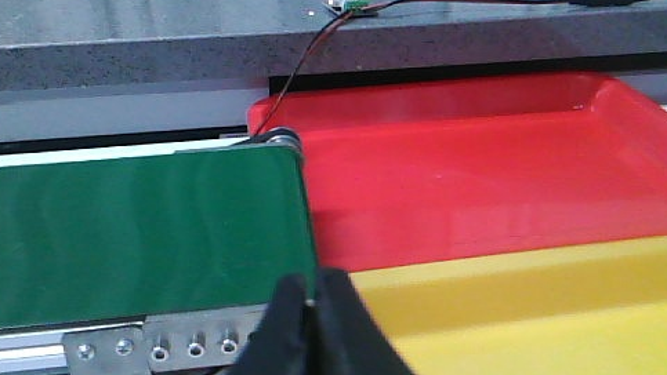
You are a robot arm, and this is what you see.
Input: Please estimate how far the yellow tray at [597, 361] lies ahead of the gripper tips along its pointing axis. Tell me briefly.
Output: Still 188 mm.
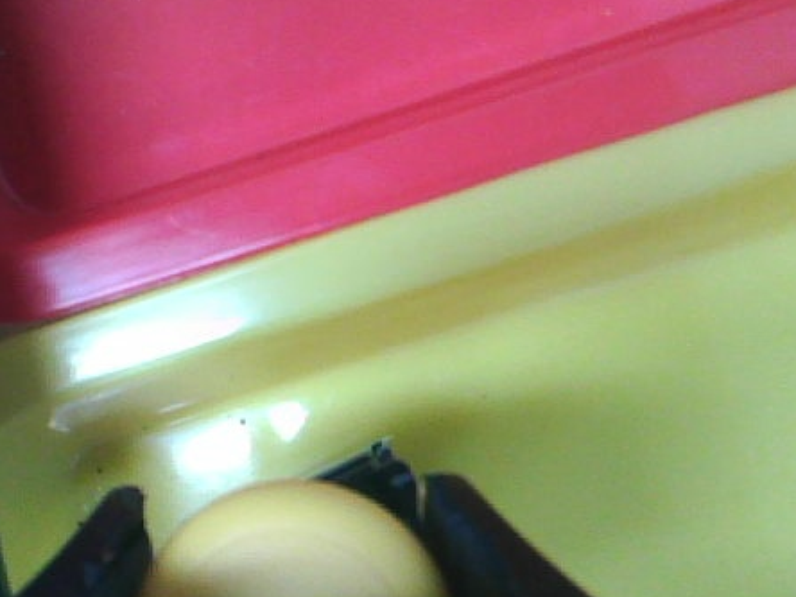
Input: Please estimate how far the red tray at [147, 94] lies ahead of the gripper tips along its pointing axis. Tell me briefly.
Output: Still 100 mm.
